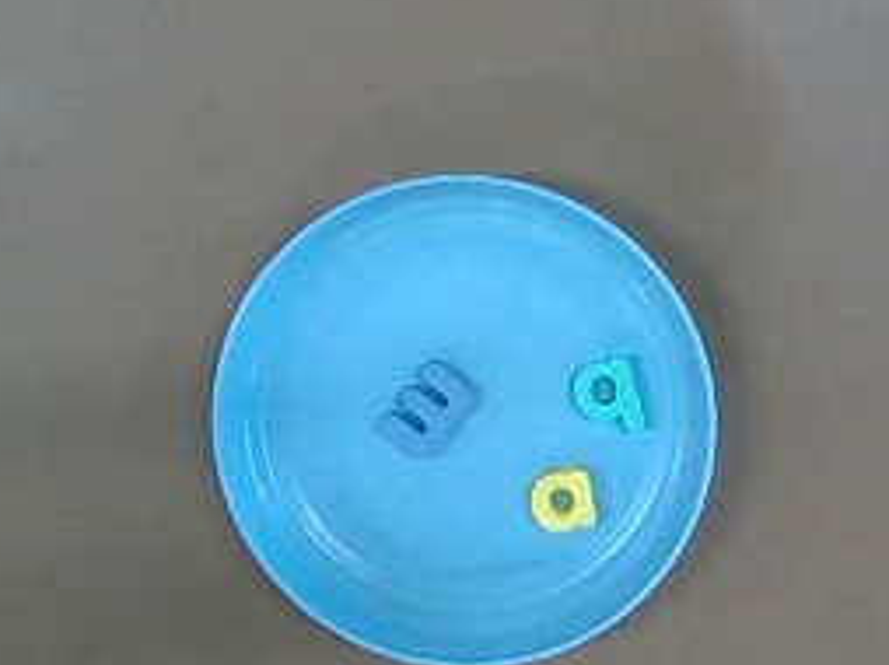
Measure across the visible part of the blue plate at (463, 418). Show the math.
Physical size ~ 19.7 cm
Opposite edges: (215, 421), (715, 421)
Apparent size = 715 - 215 = 500 px
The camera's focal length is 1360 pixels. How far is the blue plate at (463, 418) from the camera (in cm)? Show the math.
Depth = focal length * physical size / apparent size = 1360 * 19.7 / 500 = 53.6 cm
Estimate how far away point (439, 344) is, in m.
0.55
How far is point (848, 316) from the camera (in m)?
0.55
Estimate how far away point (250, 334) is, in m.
0.54
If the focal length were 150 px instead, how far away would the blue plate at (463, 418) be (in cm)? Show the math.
Depth = focal length * physical size / apparent size = 150 * 19.7 / 500 = 5.9 cm
